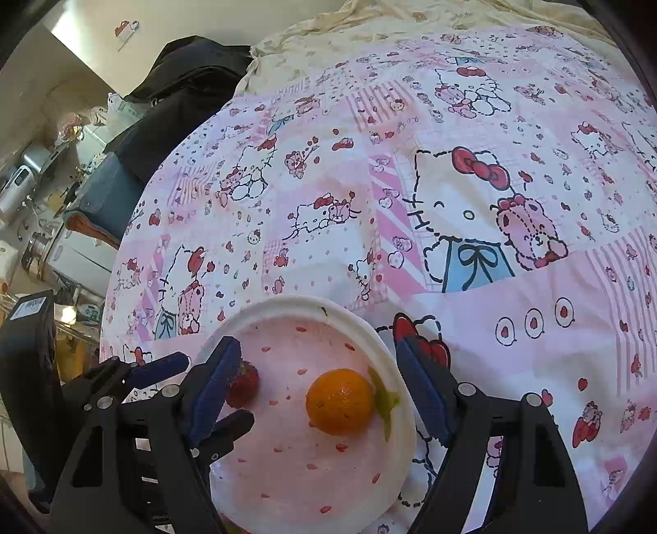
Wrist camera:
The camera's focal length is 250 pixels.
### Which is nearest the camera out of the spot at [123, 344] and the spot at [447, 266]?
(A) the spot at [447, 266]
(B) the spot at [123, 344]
A

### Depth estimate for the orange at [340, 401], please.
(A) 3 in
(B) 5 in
B

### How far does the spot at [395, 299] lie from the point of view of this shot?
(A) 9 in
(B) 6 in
B

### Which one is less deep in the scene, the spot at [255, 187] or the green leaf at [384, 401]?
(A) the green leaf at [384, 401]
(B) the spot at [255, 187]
A

